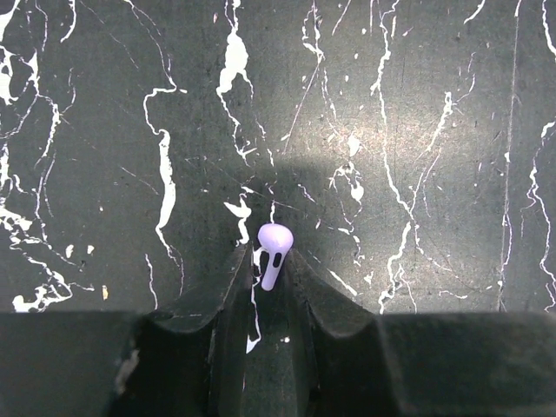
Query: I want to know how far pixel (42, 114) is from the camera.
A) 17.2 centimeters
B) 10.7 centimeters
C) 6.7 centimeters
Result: A
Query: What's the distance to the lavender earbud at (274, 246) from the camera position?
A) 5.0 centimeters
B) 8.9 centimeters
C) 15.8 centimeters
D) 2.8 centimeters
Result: C
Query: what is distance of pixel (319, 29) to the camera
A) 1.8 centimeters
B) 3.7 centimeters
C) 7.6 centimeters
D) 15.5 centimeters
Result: D
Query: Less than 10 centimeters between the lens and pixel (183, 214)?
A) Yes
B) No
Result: B
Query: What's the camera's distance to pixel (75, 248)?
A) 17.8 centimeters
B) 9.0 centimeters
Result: A
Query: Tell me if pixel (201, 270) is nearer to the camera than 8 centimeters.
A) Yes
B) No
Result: B
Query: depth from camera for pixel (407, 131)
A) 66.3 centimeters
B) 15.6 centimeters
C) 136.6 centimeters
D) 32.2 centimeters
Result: B
